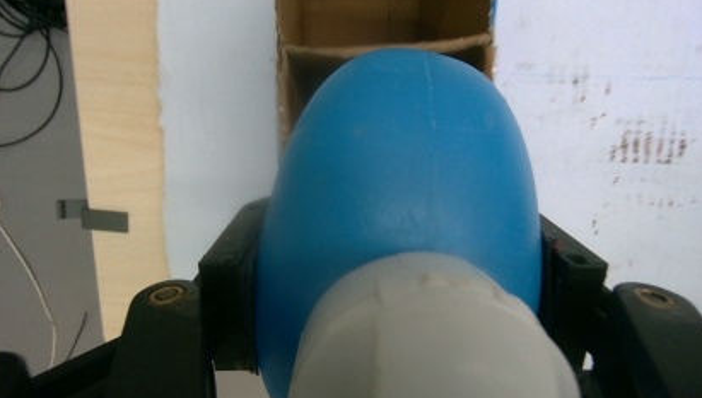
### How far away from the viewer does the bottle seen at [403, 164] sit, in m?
0.071 m

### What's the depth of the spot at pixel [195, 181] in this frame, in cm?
35.3 cm

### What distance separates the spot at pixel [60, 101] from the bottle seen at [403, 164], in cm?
120.9 cm

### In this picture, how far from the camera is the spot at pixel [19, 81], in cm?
94.7 cm

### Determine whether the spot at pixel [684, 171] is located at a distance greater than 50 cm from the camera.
No

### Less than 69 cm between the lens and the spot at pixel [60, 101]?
No

